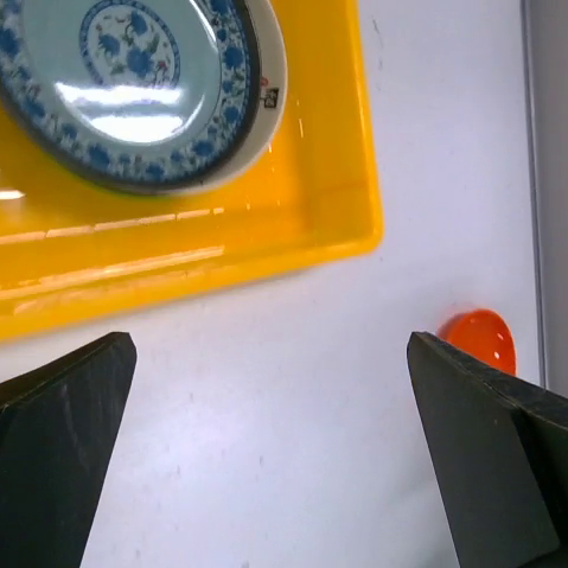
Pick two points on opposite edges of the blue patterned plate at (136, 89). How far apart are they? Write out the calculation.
True size ≈ 13.5 cm
Opposite edges: (0, 97), (259, 97)
Size in pixels = 259 - 0 = 259 px
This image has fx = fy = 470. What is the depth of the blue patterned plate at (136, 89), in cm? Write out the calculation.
Distance from the camera = focal length · true size / size in pixels = 470 · 13.5 / 259 = 24.5 cm
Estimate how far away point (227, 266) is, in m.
0.265
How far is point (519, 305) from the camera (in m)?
0.575
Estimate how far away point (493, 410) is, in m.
0.090
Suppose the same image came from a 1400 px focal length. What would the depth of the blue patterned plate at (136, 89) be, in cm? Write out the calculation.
Distance from the camera = focal length · true size / size in pixels = 1400 · 13.5 / 259 = 73.0 cm
